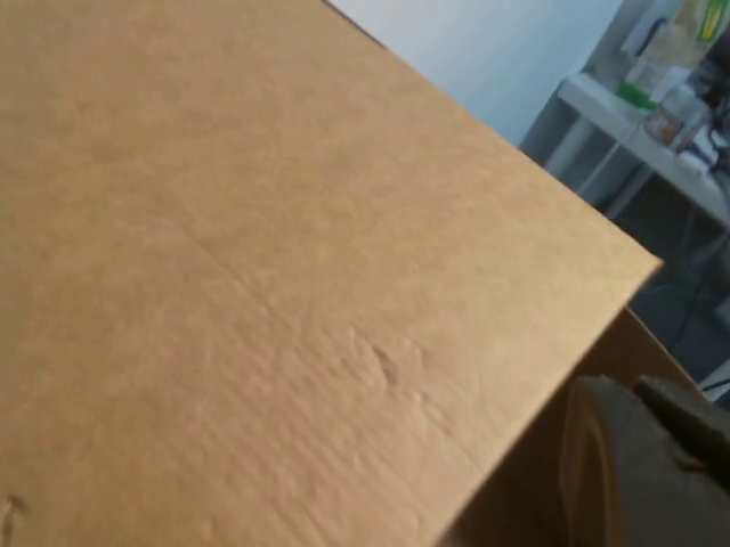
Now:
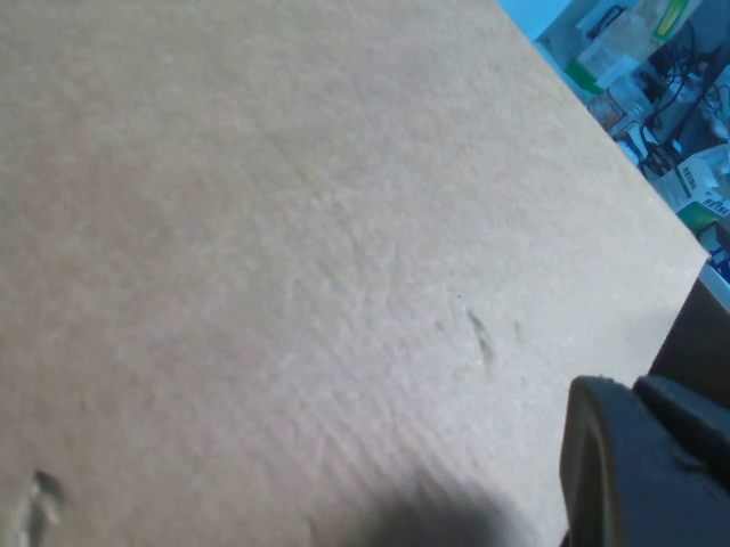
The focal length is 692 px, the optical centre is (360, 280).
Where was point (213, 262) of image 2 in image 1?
[146, 341]
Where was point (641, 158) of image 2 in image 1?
[711, 165]
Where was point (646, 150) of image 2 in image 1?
[716, 155]
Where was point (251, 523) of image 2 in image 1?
[163, 521]
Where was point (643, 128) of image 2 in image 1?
[712, 132]
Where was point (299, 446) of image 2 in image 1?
[207, 465]
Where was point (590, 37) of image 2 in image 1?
[637, 55]
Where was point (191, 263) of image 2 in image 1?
[127, 345]
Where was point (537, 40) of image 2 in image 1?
[582, 72]
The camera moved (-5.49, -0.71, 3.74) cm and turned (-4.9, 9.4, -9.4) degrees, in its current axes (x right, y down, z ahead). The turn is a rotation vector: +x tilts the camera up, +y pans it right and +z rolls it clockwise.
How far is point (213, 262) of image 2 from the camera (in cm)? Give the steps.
Match in image 1: (146, 341)
Lens distortion: small
With the camera's turn undone = (146, 341) rotated by (4.9, -9.4, 9.4) degrees = (12, 236)
Disparity in x = 12 - 213 = -201 px
Pixels from centre = 12 - 360 = -348 px
Depth = (focal length * move right - pixels from centre * move ahead) / disparity = (692 * (-5.49) - (-348) * 3.74) / (-201) = (-3799.08 - (-1301.52)) / (-201) = -2497.56 / (-201) = 12.4 cm
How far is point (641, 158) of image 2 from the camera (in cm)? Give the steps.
Match in image 1: (711, 165)
Lens distortion: small
With the camera's turn undone = (711, 165) rotated by (4.9, -9.4, 9.4) degrees = (600, 160)
Disparity in x = 600 - 641 = -41 px
Pixels from centre = 600 - 360 = 240 px
Depth = (focal length * move right - pixels from centre * move ahead) / disparity = (692 * (-5.49) - 240 * 3.74) / (-41) = (-3799.08 - 897.6) / (-41) = -4696.68 / (-41) = 114.6 cm
